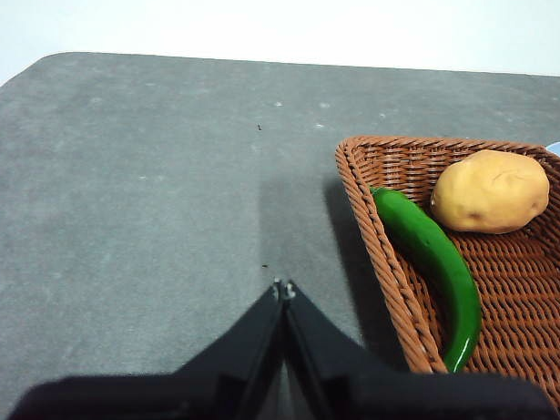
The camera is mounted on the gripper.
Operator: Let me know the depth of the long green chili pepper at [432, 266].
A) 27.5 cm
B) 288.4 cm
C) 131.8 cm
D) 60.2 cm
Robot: A) 27.5 cm
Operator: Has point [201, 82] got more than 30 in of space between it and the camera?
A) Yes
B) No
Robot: B) No
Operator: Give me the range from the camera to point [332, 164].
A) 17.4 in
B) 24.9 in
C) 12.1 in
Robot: A) 17.4 in
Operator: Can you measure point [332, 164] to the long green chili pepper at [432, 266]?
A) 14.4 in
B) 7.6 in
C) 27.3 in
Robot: B) 7.6 in
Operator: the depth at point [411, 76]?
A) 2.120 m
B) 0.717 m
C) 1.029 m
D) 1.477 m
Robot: B) 0.717 m
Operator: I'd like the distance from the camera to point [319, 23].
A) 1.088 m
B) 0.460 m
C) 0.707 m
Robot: C) 0.707 m
